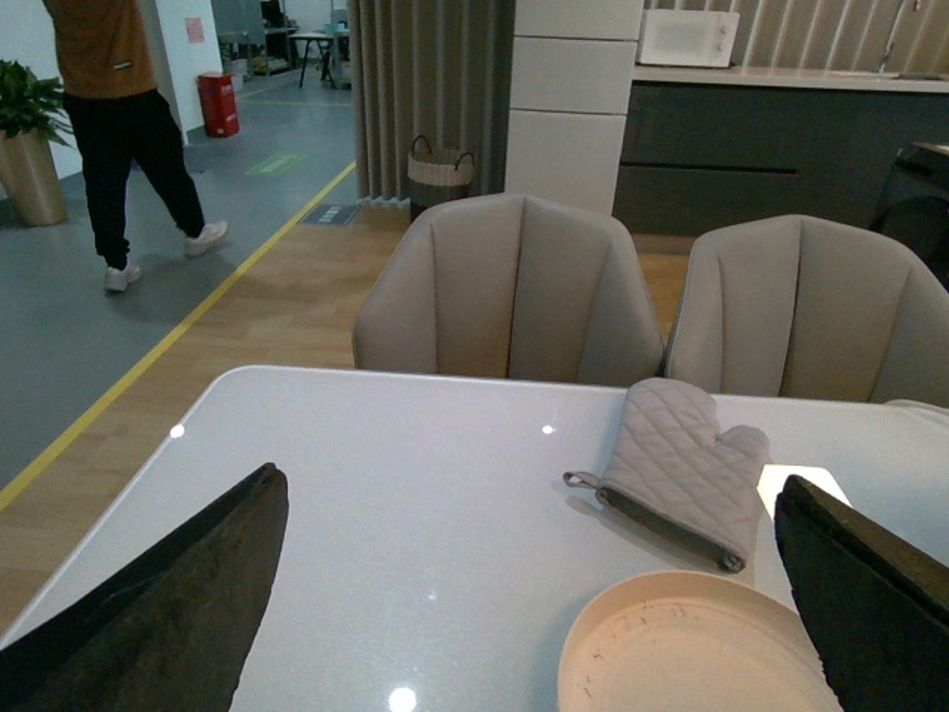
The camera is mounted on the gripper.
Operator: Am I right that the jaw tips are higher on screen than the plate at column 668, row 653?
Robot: yes
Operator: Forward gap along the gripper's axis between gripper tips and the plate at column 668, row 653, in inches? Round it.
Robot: 8 in
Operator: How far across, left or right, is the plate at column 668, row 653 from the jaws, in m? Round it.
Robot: right: 0.14 m
